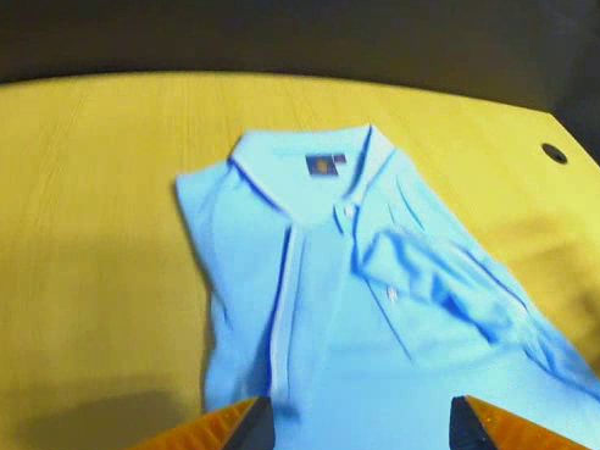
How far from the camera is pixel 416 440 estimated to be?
0.674ft

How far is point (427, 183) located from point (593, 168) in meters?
0.417

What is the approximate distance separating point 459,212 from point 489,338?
153mm

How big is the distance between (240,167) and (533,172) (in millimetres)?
393

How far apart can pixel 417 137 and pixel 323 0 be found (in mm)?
212

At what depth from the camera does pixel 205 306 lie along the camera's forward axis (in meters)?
0.248

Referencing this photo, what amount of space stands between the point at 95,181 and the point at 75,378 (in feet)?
0.591

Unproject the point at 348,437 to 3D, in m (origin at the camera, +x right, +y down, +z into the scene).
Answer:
(0.022, 0.142, 0.202)

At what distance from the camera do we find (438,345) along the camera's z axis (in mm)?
257

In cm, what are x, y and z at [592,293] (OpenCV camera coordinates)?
(31.5, 8.6, 33.9)

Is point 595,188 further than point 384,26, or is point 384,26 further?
point 595,188

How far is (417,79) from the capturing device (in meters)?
0.490

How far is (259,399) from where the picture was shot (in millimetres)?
138

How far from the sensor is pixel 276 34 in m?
0.374

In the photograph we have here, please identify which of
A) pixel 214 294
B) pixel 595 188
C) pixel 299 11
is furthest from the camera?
pixel 595 188

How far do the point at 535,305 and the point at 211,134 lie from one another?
0.357 m

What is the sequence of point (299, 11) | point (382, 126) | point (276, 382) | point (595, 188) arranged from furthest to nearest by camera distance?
point (595, 188)
point (382, 126)
point (299, 11)
point (276, 382)

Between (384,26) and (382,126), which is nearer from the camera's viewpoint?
(384,26)

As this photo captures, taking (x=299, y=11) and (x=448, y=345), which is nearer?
(x=448, y=345)

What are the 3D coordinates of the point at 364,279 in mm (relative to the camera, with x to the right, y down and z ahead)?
(46, 46, 285)

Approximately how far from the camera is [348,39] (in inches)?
15.66

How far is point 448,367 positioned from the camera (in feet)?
0.805

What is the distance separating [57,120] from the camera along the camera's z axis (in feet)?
1.106
